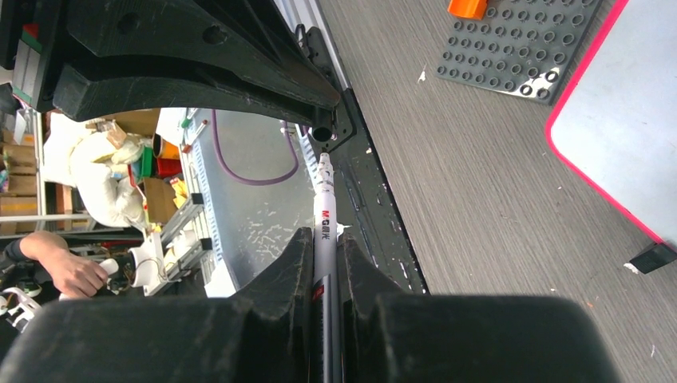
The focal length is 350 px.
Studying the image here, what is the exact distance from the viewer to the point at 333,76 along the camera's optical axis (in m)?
0.51

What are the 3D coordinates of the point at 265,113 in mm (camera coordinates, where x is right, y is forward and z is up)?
(-35, 176, 42)

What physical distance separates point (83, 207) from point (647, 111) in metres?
4.11

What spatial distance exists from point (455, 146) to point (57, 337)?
1.304ft

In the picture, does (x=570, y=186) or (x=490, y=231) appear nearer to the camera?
(x=570, y=186)

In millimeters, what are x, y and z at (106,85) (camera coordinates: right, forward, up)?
(-78, 117, 38)

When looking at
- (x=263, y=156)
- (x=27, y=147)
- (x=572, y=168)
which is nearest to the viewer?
(x=572, y=168)

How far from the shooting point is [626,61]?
203 millimetres

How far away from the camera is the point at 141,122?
2.79 meters

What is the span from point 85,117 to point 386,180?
0.37 m

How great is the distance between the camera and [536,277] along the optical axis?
330mm

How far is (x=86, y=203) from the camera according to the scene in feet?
9.26

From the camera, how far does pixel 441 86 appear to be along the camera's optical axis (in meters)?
0.40

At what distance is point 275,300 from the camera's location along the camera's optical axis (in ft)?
0.25

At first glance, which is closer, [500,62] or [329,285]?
[329,285]

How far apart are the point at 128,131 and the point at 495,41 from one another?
10.193ft

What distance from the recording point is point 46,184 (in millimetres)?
3192

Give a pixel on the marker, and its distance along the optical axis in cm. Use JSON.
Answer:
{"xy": [325, 200], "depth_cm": 15.3}
